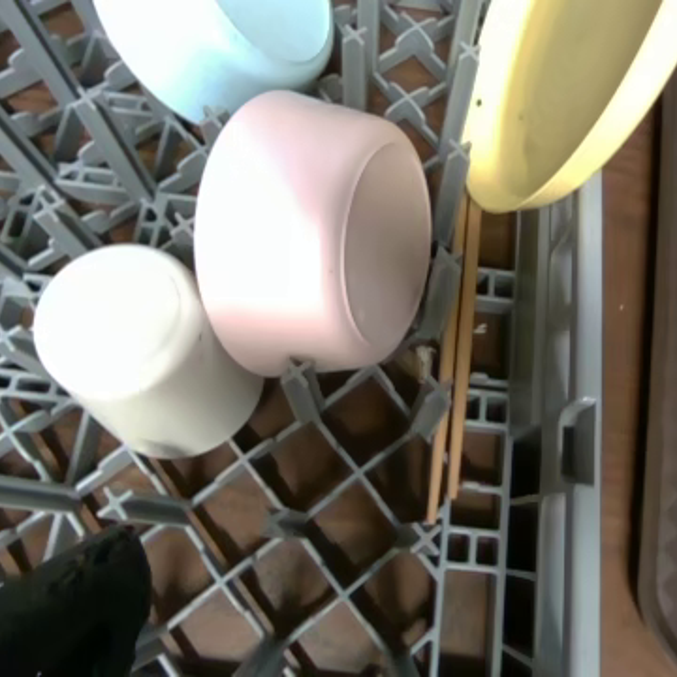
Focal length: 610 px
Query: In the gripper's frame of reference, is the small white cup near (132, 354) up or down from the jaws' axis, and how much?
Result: It's 2.3 cm down.
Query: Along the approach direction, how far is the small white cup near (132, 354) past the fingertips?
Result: 11.1 cm forward.
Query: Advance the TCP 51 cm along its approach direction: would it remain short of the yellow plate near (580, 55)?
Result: no
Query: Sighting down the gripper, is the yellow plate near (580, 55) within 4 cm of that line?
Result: no
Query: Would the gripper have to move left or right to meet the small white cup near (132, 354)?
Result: Should be left.
